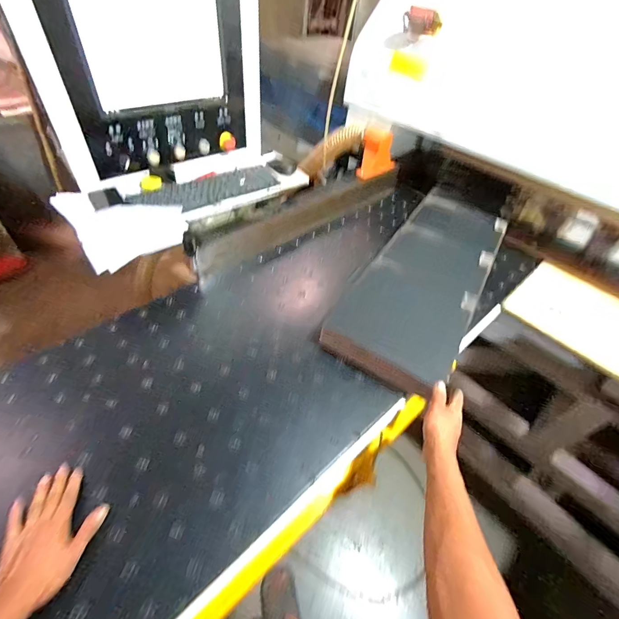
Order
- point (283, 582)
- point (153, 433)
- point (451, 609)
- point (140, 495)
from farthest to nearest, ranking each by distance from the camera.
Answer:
point (283, 582), point (153, 433), point (140, 495), point (451, 609)

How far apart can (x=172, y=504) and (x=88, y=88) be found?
93.7cm

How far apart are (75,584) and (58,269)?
6.871 feet

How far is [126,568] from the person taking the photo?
1.662ft

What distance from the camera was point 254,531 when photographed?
0.554 metres

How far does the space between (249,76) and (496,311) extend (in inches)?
39.04

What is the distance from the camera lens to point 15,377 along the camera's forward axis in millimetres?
679

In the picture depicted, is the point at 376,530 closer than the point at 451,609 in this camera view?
No

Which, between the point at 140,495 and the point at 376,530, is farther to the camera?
the point at 376,530

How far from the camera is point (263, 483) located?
23.57 inches

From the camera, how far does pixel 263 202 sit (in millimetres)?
1011

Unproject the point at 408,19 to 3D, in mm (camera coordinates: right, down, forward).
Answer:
(314, -924, 1031)

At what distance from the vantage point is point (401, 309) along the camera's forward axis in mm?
834

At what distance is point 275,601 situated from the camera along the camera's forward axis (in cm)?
117.9

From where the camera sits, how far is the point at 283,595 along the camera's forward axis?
1.195m

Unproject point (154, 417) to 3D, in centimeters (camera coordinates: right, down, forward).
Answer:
(-31.3, 21.6, 66.1)

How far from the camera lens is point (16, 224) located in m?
2.067

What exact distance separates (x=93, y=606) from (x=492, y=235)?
4.054ft

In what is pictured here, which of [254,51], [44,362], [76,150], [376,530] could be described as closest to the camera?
[44,362]

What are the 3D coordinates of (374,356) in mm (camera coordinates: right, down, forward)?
(150, 107, 780)

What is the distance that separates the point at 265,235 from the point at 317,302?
0.965 feet

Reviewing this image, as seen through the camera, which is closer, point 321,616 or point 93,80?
point 93,80

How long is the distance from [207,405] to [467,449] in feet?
4.569
